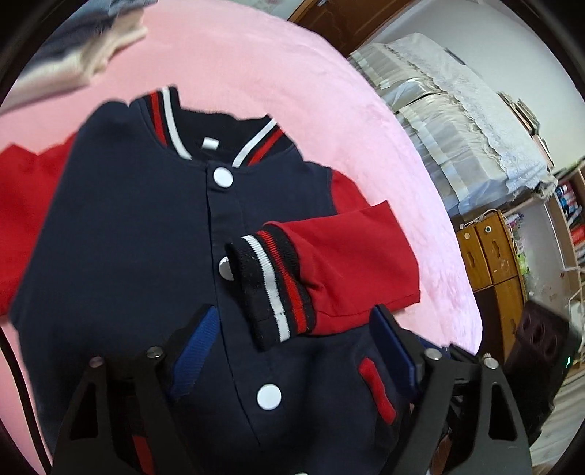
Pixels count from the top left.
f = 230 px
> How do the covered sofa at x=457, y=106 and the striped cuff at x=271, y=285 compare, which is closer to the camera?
striped cuff
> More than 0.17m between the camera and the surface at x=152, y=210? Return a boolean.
false
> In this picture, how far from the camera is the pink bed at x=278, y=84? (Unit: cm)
29.2
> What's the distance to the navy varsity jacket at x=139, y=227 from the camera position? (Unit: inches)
4.4
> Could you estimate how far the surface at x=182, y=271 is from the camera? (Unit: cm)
12.0
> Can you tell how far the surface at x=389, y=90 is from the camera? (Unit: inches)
43.2
